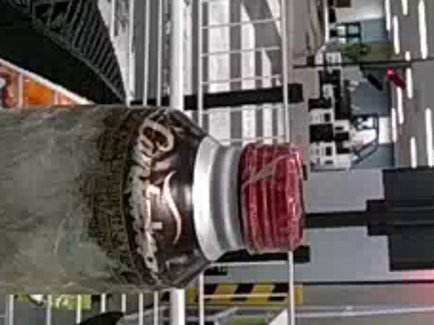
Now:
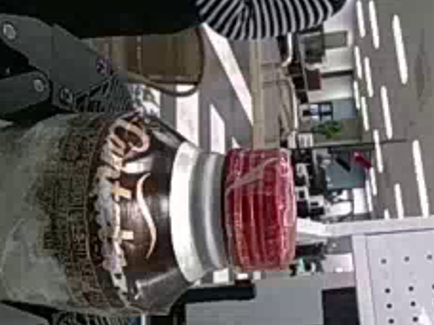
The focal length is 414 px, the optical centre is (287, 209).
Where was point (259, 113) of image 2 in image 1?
[289, 23]
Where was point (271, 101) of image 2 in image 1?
[300, 12]
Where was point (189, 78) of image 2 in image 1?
out of view
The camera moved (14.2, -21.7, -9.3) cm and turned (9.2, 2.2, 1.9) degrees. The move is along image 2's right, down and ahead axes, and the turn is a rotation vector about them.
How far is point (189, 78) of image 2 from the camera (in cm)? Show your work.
Same point in image 1: out of view, so can't triangulate
Depth ≈ 181.7 cm
